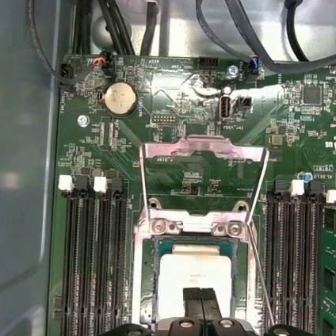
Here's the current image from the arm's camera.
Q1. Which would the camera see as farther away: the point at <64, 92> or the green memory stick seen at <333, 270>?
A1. Farther: the point at <64, 92>

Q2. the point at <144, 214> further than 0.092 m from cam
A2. Yes

